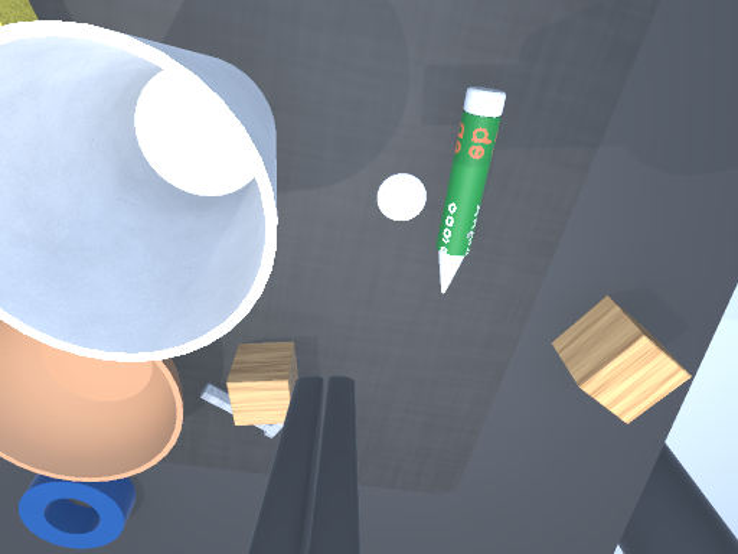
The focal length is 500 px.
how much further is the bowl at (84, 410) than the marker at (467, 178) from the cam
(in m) 0.060
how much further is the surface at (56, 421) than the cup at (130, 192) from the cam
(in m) 0.070
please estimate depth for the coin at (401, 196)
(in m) 0.235
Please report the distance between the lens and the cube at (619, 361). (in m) 0.239
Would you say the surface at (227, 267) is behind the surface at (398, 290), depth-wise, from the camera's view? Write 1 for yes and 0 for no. 0
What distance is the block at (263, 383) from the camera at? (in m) 0.243
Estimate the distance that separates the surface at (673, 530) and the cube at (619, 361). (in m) 0.281
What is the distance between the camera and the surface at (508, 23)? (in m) 0.205
